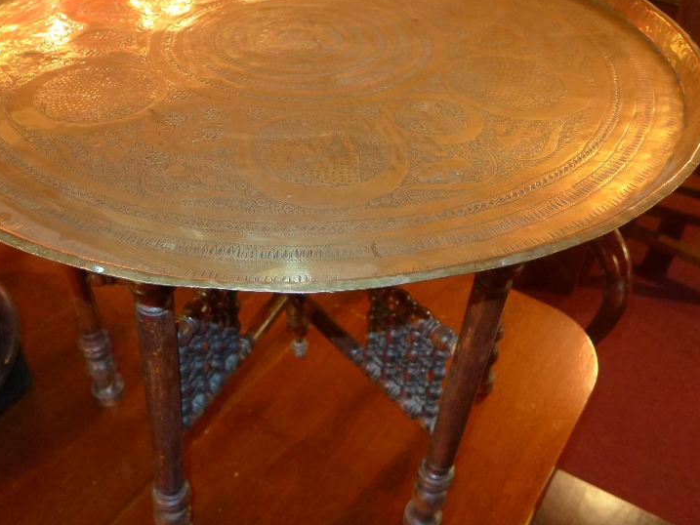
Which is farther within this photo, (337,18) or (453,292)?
(453,292)

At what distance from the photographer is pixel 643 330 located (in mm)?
2082

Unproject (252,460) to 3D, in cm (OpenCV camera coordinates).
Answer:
(-17, 35, 126)

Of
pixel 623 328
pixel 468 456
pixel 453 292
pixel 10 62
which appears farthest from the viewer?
pixel 623 328

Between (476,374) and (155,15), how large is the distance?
2.30 ft

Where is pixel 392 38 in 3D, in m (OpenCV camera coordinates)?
(0.06, -0.33, 1.02)

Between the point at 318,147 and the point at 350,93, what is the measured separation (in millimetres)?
138

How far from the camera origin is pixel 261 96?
88 cm

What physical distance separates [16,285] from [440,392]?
1.00m

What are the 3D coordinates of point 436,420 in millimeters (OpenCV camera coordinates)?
(122, 222, 1017)

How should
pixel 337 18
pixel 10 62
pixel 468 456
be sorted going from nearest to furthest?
pixel 10 62, pixel 337 18, pixel 468 456

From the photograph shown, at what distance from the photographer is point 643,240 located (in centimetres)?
218

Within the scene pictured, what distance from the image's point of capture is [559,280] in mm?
2136

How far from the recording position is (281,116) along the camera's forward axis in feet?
2.75

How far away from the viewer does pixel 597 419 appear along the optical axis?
1825 mm

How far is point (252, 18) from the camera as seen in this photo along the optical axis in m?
1.06

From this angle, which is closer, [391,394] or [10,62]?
[10,62]

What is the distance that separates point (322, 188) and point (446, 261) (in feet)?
0.53

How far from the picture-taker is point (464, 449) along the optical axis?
130cm

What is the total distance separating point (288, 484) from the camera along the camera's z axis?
1.22 metres

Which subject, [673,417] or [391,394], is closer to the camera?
[391,394]

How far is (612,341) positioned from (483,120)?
1.37 meters

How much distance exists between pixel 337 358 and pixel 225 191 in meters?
0.81
